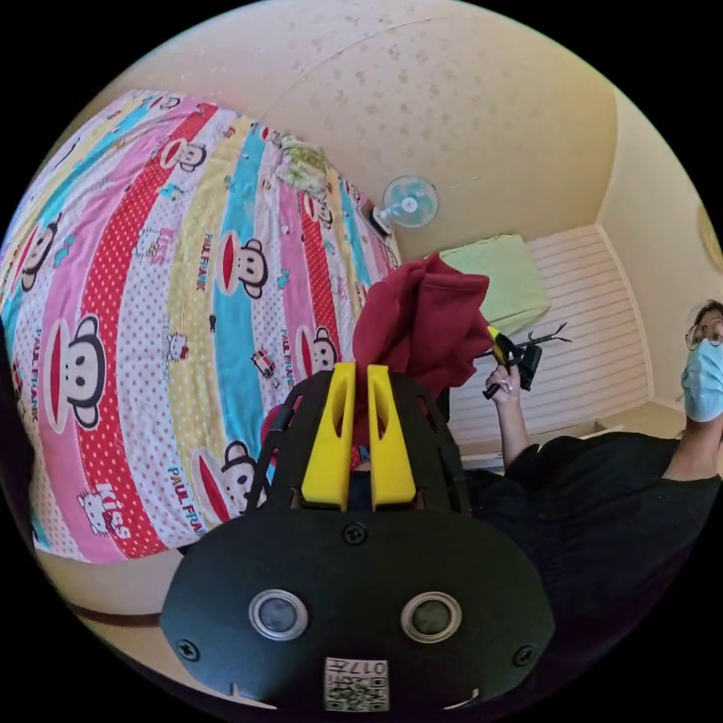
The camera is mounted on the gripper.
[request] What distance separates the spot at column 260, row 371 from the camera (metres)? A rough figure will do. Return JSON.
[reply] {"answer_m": 0.44}
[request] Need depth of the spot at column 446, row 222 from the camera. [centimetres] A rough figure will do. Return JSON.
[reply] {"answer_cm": 144}
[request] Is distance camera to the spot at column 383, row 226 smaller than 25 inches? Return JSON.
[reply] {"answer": false}
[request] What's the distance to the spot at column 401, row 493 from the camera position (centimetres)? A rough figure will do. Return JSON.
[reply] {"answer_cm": 6}
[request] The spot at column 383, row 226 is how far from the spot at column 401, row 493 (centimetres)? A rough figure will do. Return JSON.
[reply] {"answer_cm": 143}
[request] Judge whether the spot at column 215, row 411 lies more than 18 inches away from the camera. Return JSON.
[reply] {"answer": false}
